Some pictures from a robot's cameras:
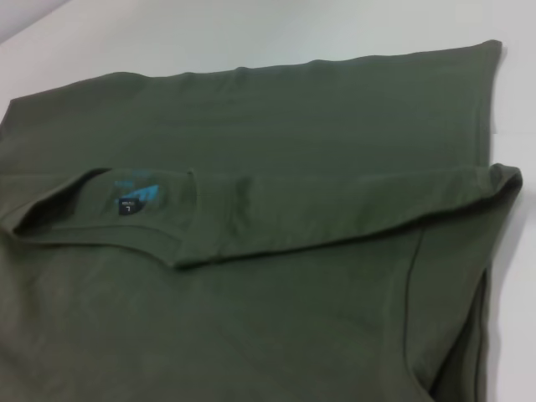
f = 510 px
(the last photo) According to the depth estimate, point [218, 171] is 16.2 in from the camera.
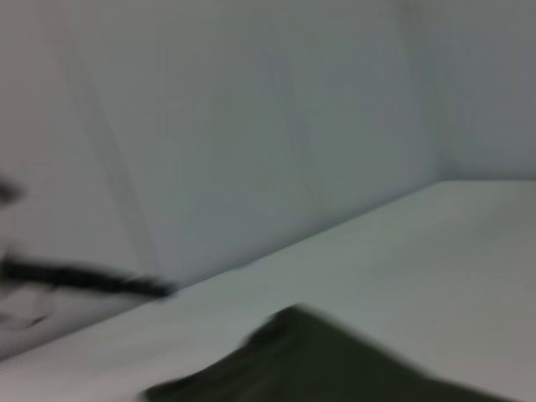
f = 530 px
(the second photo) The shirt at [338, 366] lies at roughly 21.4 in from the camera.
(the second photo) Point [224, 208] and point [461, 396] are 21.6 in apart.
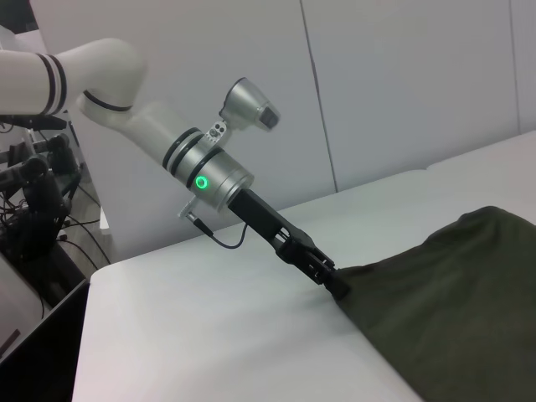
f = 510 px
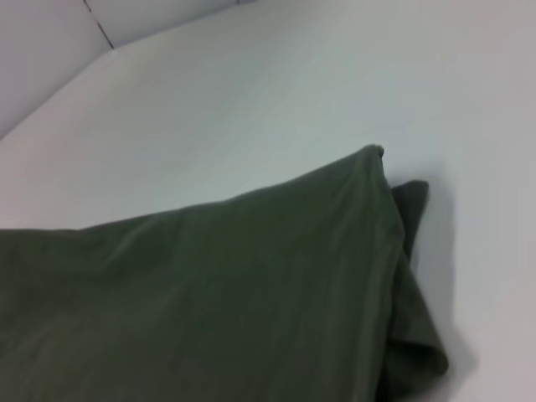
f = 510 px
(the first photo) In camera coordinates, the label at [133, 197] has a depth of 16.0 in.
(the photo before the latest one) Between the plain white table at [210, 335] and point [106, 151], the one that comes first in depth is the plain white table at [210, 335].
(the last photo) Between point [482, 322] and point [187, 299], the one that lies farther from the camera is point [187, 299].
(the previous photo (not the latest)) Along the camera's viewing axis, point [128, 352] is 21.6 in out.
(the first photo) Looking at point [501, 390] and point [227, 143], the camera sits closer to point [501, 390].
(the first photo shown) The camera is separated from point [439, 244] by 11.7 in.
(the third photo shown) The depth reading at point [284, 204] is 34.4 in.
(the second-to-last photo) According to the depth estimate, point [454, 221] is 25.9 in from the camera.
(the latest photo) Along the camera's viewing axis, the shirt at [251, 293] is 13.4 in out.
